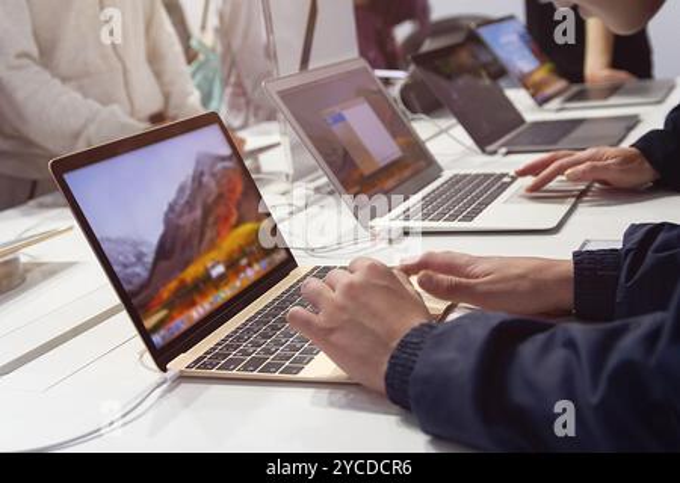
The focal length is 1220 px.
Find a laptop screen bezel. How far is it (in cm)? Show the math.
Position in the image: (105, 261)
Opposite edges: (117, 141), (213, 331)
Span in the image = sqrt((213 - 117)**2 + (331 - 141)**2) = 213 px
Actual span ~ 21.1 cm
Distance from the camera = focal length * actual span / span in the image = 1220 * 21.1 / 213 = 120.9 cm
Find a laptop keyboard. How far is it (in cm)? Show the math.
Position in the image: (265, 340)
Opposite edges: (189, 369), (333, 267)
Span in the image = sqrt((333 - 189)**2 + (369 - 267)**2) = 176 px
Actual span ~ 16.9 cm
Distance from the camera = focal length * actual span / span in the image = 1220 * 16.9 / 176 = 117.1 cm
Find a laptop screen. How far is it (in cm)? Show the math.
Position in the image: (179, 227)
Opposite edges: (136, 151), (218, 308)
Span in the image = sqrt((218 - 136)**2 + (308 - 151)**2) = 177 px
Actual span ~ 18.0 cm
Distance from the camera = focal length * actual span / span in the image = 1220 * 18.0 / 177 = 124.1 cm
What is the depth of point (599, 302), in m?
1.197
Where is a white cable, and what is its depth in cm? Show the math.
Position in the image: (115, 420)
Opposite edges: (14, 452), (179, 376)
Span in the image = sqrt((179 - 14)**2 + (452 - 376)**2) = 182 px
Actual span ~ 16.9 cm
Distance from the camera = focal length * actual span / span in the image = 1220 * 16.9 / 182 = 113.3 cm
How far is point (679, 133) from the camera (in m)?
1.651
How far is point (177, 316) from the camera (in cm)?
118.1
